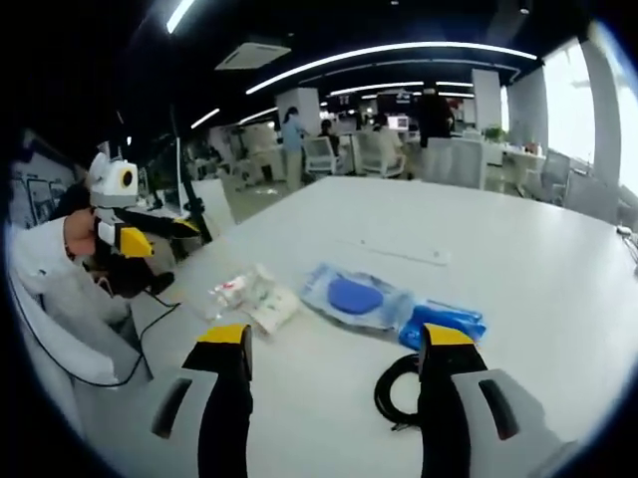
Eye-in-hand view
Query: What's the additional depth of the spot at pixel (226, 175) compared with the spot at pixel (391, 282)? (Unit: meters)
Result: 4.1 meters
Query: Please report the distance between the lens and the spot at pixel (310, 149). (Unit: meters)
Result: 3.1 meters
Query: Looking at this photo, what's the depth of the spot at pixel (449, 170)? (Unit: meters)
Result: 1.3 meters
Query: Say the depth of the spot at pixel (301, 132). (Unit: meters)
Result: 3.3 meters
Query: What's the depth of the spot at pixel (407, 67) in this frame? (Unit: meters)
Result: 3.7 meters
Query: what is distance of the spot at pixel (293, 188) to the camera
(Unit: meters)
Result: 3.8 meters
